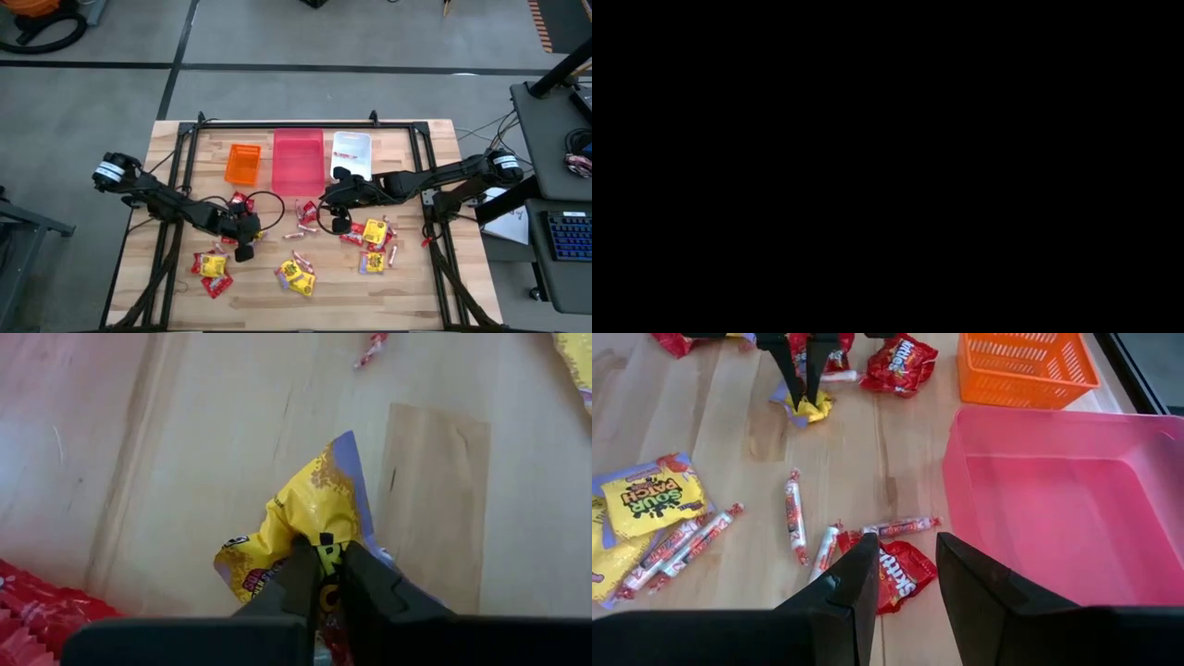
**Along the approach direction, how far is the glossy red packet at (902, 568) past the fingertips? Answer in centimeters. Return JSON.**
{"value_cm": 11.6}

**In image space from the wrist cam, does the gripper go up or down toward the glossy red packet at (902, 568)? Return JSON.**
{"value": "down"}

**how far is the hand from the smooth pink basket at (1073, 509) at the finger tips
Answer in centimeters. Return JSON.**
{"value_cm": 28.2}

